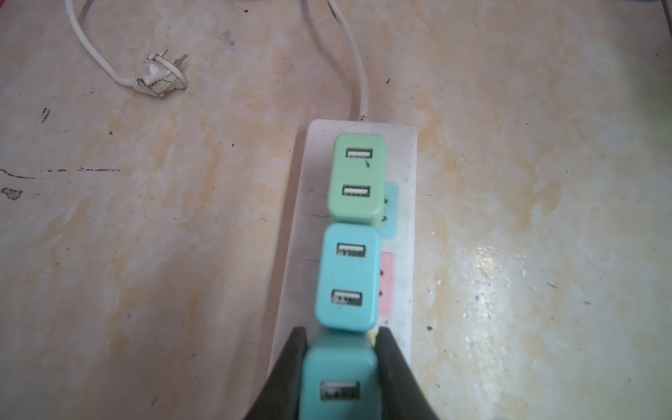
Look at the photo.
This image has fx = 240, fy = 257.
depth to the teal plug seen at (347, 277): 10 cm
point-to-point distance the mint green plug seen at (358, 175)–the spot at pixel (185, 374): 17 cm
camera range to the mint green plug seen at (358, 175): 11 cm
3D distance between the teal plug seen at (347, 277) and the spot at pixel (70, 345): 22 cm
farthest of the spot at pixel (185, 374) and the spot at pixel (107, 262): the spot at pixel (107, 262)
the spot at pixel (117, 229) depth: 19 cm
